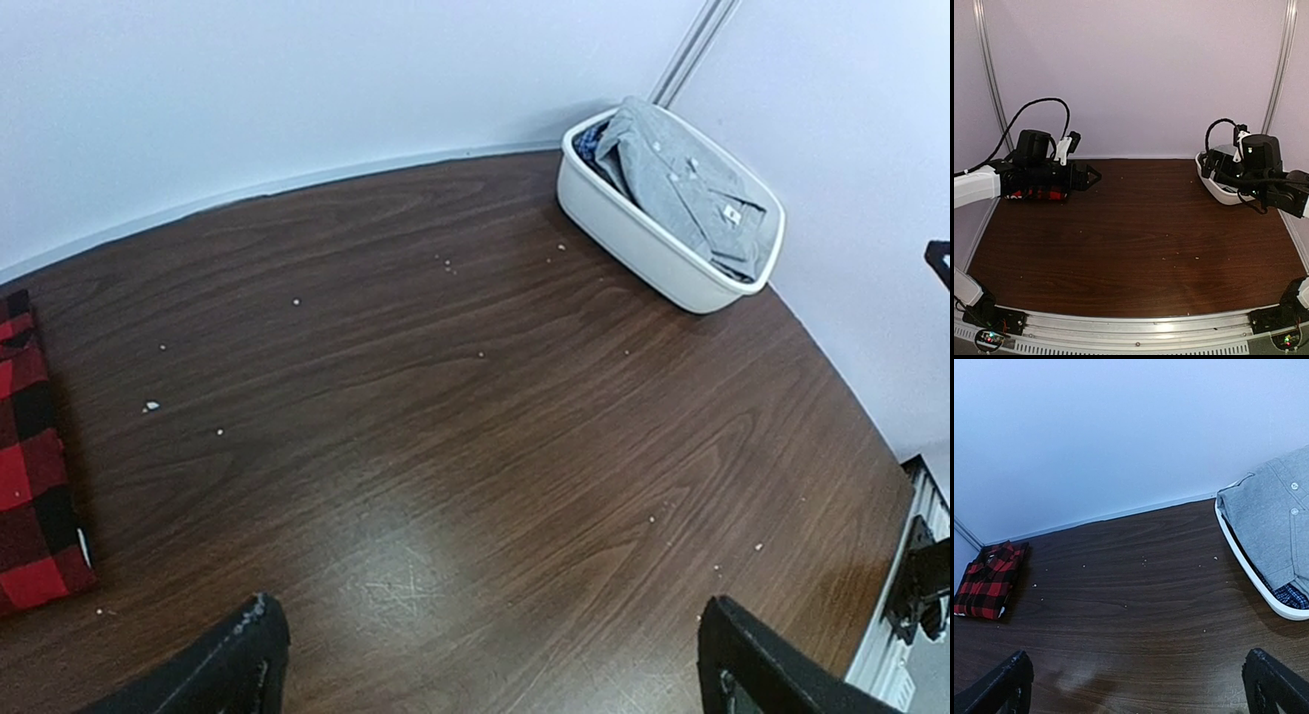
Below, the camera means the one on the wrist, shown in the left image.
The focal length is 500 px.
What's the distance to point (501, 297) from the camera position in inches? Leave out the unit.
17.6

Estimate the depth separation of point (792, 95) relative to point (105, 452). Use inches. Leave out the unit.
11.6

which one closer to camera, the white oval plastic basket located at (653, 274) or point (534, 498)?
point (534, 498)

